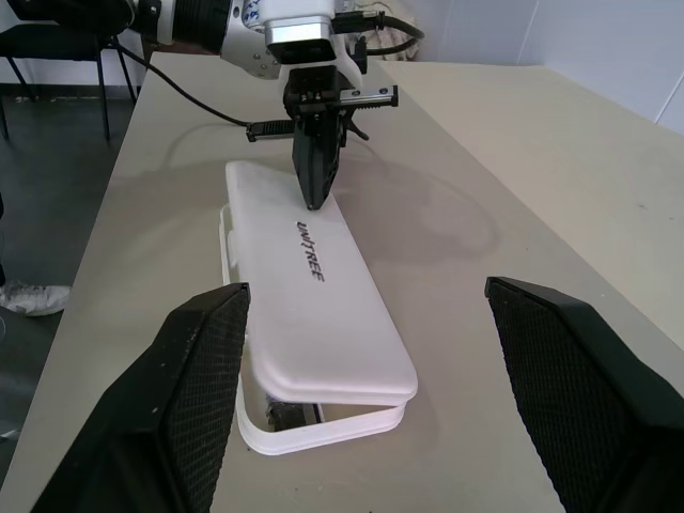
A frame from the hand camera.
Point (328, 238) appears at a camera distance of 0.278m.
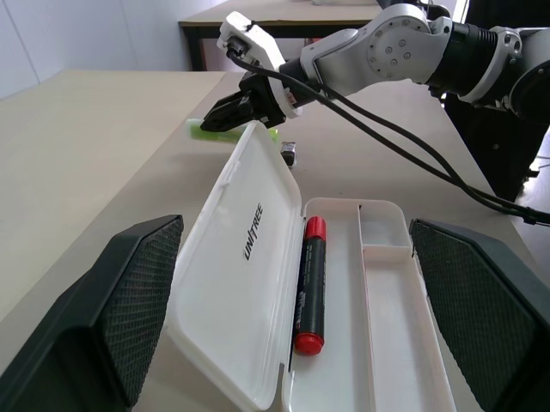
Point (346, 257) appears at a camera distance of 0.256m.
